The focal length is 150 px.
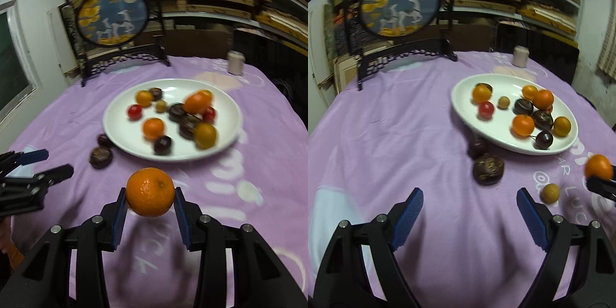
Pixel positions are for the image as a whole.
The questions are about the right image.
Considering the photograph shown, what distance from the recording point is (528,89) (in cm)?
28.3

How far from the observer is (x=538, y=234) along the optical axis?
0.068m

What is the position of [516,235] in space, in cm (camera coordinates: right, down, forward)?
(5.9, 9.2, 13.6)

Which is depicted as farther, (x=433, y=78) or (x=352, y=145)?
(x=433, y=78)

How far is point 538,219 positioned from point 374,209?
0.169 meters

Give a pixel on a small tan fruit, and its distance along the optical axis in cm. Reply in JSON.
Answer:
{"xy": [550, 193], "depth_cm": 15.2}

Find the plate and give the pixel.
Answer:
(466,111)

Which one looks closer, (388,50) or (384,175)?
(384,175)

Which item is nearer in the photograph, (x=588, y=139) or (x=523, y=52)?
(x=588, y=139)

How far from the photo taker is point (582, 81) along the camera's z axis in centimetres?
105.1

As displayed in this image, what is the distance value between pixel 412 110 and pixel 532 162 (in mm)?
232

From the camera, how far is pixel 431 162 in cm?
19.2

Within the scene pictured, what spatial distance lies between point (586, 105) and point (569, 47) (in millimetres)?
1274

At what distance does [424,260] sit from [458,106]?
0.706ft

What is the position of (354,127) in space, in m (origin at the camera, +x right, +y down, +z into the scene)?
(-0.221, -0.051, 0.234)

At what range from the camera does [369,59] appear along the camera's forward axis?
352mm

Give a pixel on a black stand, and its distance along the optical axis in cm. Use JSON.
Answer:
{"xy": [402, 55], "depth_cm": 42.0}

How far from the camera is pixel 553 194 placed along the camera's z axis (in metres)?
0.150

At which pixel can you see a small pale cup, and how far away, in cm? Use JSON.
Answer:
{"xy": [520, 55], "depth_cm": 45.1}

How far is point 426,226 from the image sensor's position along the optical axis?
141 mm

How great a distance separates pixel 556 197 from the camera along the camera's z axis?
14.9cm
